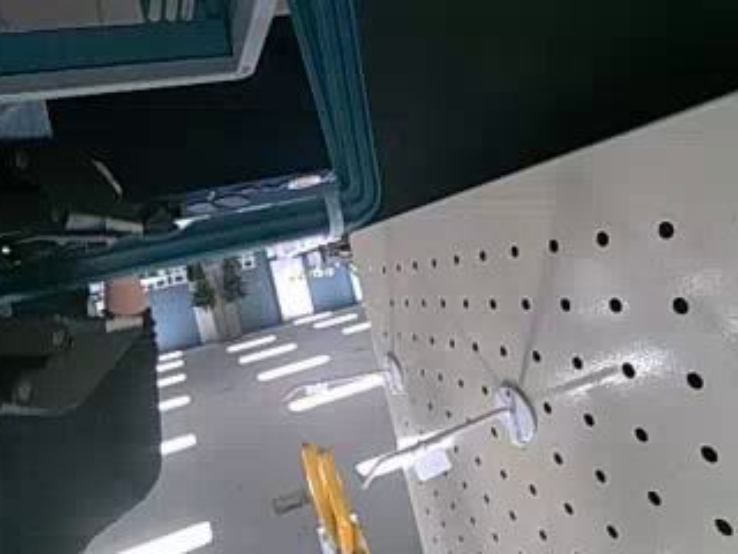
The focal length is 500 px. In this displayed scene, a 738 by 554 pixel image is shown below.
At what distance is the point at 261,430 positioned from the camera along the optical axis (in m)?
4.404

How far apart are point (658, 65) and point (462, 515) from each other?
34.2 cm

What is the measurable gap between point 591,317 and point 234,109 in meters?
1.196

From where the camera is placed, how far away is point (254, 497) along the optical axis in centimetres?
368.1

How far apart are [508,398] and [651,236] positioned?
5.43 inches

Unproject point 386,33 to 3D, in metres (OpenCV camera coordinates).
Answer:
(0.013, -0.185, 0.383)

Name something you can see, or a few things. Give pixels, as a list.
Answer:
- teal handle [324,105]

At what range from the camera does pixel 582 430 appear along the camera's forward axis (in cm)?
25.2

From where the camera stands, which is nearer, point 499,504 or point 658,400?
point 658,400

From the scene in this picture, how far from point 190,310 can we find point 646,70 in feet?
19.662

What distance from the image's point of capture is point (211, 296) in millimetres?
5817

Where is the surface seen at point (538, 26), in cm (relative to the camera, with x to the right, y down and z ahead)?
(8.2, -12.2, 24.8)

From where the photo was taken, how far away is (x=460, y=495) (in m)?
0.395

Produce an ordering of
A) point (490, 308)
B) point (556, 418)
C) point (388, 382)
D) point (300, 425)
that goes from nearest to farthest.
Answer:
point (556, 418) < point (490, 308) < point (388, 382) < point (300, 425)

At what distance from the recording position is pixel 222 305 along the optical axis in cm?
587.4

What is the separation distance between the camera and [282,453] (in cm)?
409.7

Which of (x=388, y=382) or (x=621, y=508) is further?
(x=388, y=382)

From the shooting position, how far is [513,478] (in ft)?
1.048
